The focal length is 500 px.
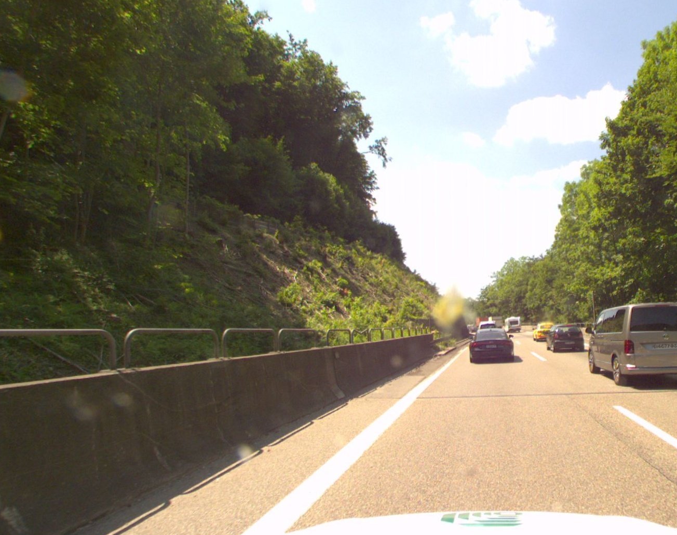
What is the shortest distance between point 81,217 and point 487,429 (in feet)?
97.2

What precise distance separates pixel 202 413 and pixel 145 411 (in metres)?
1.06

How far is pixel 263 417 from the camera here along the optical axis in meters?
7.84

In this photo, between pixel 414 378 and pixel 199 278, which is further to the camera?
pixel 199 278

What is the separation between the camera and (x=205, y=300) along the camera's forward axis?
1096 inches

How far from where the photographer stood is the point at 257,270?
37680 millimetres

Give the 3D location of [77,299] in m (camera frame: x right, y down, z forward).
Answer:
(-9.92, 1.40, 23.67)

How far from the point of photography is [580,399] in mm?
9054

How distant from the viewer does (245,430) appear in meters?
7.25

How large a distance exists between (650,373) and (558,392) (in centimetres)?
201

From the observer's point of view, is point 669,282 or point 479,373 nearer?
point 479,373

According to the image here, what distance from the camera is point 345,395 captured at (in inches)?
451

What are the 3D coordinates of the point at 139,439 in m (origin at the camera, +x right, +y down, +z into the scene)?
(-1.85, 1.67, 5.47)

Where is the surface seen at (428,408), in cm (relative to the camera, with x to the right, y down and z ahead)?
(168, 260, 915)

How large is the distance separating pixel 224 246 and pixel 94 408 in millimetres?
34608

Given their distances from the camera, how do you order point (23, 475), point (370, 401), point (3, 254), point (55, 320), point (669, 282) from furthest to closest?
point (669, 282)
point (3, 254)
point (55, 320)
point (370, 401)
point (23, 475)

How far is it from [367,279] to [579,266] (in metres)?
21.3

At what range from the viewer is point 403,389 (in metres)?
12.4

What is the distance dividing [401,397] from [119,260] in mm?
18128

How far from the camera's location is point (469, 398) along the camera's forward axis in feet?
33.5

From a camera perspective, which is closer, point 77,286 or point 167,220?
point 77,286

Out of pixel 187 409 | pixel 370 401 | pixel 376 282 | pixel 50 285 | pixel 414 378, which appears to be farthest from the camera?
pixel 376 282

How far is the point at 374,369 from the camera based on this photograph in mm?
15049
